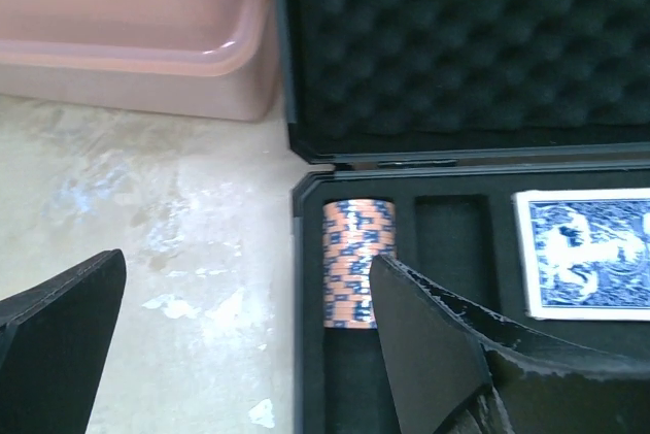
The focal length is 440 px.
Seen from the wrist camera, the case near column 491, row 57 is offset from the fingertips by 12.7 cm right.
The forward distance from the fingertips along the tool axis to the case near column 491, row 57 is 12.7 cm.
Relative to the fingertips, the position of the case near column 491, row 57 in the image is higher.
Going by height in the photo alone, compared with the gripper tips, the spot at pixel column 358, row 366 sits lower.
